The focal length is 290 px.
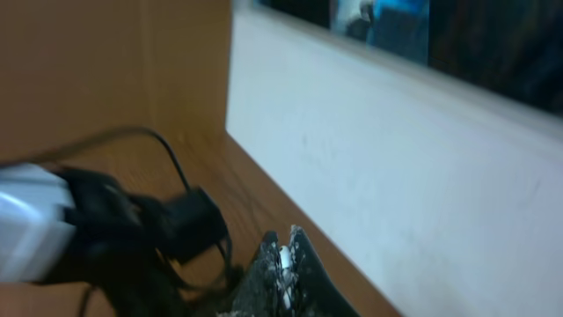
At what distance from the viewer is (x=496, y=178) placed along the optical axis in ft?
1.158

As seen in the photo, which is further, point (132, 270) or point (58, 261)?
point (132, 270)

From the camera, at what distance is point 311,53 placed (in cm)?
56.1

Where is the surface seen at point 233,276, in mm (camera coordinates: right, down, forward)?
(-55, 146, 347)

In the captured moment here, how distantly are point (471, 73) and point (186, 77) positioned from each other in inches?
25.18

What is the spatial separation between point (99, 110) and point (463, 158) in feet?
2.457

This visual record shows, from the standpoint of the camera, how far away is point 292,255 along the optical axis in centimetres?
7.4

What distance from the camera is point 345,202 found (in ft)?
1.868

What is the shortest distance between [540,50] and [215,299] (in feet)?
1.470

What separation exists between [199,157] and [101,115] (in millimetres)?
256

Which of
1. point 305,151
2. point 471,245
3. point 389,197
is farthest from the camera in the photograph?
point 305,151

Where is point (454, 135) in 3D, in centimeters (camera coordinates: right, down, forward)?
(23.7, -3.0, 38.3)

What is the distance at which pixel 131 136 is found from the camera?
762mm

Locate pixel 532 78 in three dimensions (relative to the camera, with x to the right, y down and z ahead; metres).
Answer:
(0.277, -0.085, 0.309)

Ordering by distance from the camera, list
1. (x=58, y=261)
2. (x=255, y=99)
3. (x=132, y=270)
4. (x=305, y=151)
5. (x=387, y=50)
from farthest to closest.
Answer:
(x=255, y=99)
(x=305, y=151)
(x=387, y=50)
(x=132, y=270)
(x=58, y=261)

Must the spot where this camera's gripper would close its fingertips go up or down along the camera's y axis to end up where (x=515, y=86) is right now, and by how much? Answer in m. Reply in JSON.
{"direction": "up", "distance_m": 0.115}

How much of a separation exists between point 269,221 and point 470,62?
467 mm

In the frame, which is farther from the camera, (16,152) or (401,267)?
(16,152)

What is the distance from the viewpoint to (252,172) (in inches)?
30.70

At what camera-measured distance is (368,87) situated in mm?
474

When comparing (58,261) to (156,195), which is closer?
(58,261)

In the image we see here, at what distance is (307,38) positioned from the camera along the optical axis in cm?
56.4

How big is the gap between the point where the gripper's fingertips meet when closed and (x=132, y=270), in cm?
18.4

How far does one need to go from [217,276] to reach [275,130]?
0.359 metres

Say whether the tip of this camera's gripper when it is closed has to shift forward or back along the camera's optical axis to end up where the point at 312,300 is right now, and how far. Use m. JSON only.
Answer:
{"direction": "back", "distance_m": 0.040}

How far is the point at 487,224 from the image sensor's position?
372mm

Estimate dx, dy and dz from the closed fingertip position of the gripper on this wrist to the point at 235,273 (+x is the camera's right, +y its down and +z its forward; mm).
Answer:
(-53, 108, 255)
